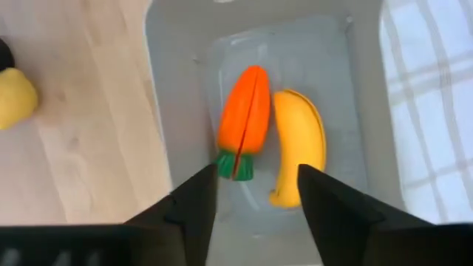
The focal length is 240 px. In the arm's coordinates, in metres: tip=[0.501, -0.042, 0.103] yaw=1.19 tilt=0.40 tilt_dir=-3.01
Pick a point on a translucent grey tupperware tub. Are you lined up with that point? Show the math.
Translucent grey tupperware tub: at (166, 96)
Spot straight below the gripper: (273, 156)
Gap right in the image ~ -0.068 m
Gap up in the image ~ 0.045 m
Image right, in the arm's axes = (cos(yaw), sin(yaw)) = (cos(1.19), sin(1.19)) = (0.372, 0.928)
Image up, in the arm's axes = (-sin(yaw), cos(yaw)) = (-0.928, 0.372)
Move = gap right * image right + gap up * image up = -0.068 * (0.372, 0.928) + 0.045 * (-0.928, 0.372) = (-0.067, -0.046) m
Goal = tip + move = (0.501, -0.042) + (-0.067, -0.046) = (0.434, -0.088) m
Distance to move = sqrt((-0.067)**2 + (-0.046)**2) = 0.081 m
Lined up (within 0.02 m)? 0.081 >= 0.02, so no
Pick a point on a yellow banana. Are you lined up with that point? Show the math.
Yellow banana: at (300, 144)
Spot straight below the gripper: (273, 156)
Gap right in the image ~ 0.021 m
Gap up in the image ~ 0.012 m
Image right, in the arm's axes = (cos(yaw), sin(yaw)) = (cos(1.19), sin(1.19)) = (0.372, 0.928)
Image up, in the arm's axes = (-sin(yaw), cos(yaw)) = (-0.928, 0.372)
Move = gap right * image right + gap up * image up = 0.021 * (0.372, 0.928) + 0.012 * (-0.928, 0.372) = (-0.003, 0.024) m
Goal = tip + move = (0.501, -0.042) + (-0.003, 0.024) = (0.498, -0.018) m
Distance to move = sqrt((-0.003)**2 + 0.024**2) = 0.024 m
Lined up (within 0.02 m)? 0.024 >= 0.02, so no
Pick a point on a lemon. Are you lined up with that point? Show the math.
Lemon: at (15, 96)
Spot straight below the gripper: (273, 156)
Gap right in the image ~ -0.246 m
Gap up in the image ~ 0.057 m
Image right, in the arm's axes = (cos(yaw), sin(yaw)) = (cos(1.19), sin(1.19)) = (0.372, 0.928)
Image up, in the arm's axes = (-sin(yaw), cos(yaw)) = (-0.928, 0.372)
Move = gap right * image right + gap up * image up = -0.246 * (0.372, 0.928) + 0.057 * (-0.928, 0.372) = (-0.144, -0.207) m
Goal = tip + move = (0.501, -0.042) + (-0.144, -0.207) = (0.357, -0.249) m
Distance to move = sqrt((-0.144)**2 + (-0.207)**2) = 0.252 m
Lined up (within 0.02 m)? 0.252 >= 0.02, so no
